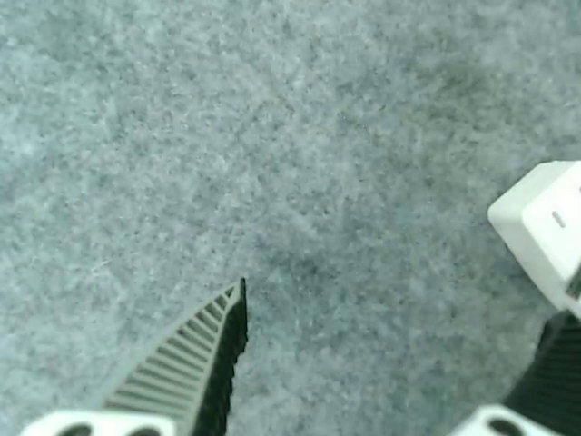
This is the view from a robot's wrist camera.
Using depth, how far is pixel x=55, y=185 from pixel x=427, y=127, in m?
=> It's about 0.125 meters.
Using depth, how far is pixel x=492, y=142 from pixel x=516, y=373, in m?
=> It's about 0.090 meters.
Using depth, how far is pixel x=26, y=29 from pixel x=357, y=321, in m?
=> It's about 0.142 meters.
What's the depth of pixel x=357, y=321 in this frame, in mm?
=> Maybe 148 millimeters.
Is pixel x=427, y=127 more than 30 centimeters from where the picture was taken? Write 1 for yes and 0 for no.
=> 0
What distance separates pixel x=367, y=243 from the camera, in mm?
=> Around 146 millimeters.
